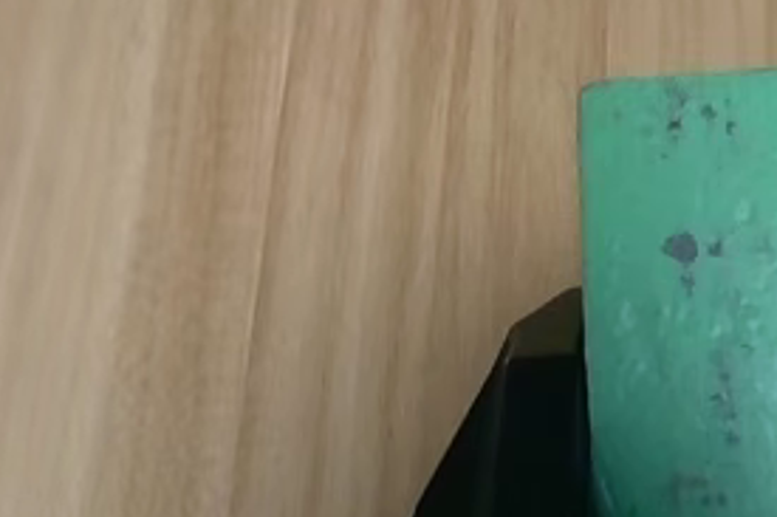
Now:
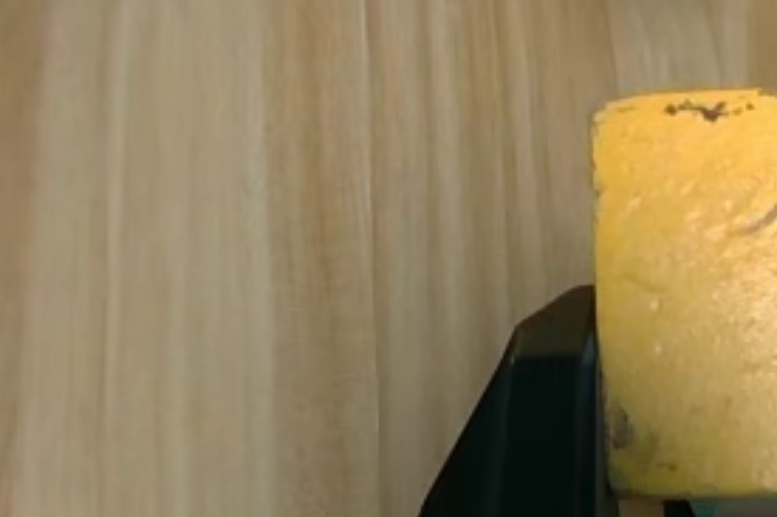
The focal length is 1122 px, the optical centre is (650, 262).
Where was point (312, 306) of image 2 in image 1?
[196, 181]
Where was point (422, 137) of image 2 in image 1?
[363, 0]
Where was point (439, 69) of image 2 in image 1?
out of view
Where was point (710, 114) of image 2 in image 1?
moved
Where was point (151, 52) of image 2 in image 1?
out of view
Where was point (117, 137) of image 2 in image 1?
out of view
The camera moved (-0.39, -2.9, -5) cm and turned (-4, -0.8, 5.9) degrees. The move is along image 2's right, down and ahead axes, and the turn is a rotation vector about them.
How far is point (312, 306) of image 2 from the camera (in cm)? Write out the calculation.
In image 1: (196, 181)
Lens distortion: small
Without the rotation = (196, 181) rotated by (4, 0.8, -5.9) degrees = (201, 149)
Shift in y = 149 - 306 = -157 px
Pixels from centre = 149 - 262 = -113 px
Depth = (focal length × move down - pixels from centre × move ahead) / shift = (1122 × (-2.9) - (-113) × (-5)) / (-157) = (-3253.8 - 565) / (-157) = -3818.8 / (-157) = 24.3 cm
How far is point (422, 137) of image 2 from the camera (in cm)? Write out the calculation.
In image 1: (363, 0)
Lens distortion: small
Without the rotation = (363, 0) rotated by (4, 0.8, -5.9) degrees = (345, -52)
Shift in y = -52 - 137 = -189 px
Pixels from centre = -52 - 262 = -314 px
Depth = (focal length × move down - pixels from centre × move ahead) / shift = (1122 × (-2.9) - (-314) × (-5)) / (-189) = (-3253.8 - 1570) / (-189) = -4823.8 / (-189) = 25.5 cm
